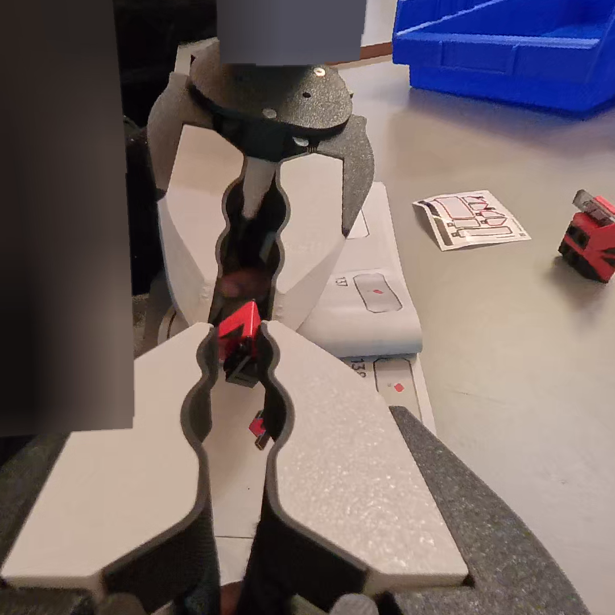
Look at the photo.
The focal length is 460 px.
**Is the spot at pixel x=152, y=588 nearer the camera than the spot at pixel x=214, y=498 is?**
yes

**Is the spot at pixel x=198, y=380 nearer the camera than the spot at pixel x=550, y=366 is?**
yes

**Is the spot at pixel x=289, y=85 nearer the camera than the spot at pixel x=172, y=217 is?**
no

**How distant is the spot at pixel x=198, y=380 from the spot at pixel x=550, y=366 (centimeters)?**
18.4 centimeters

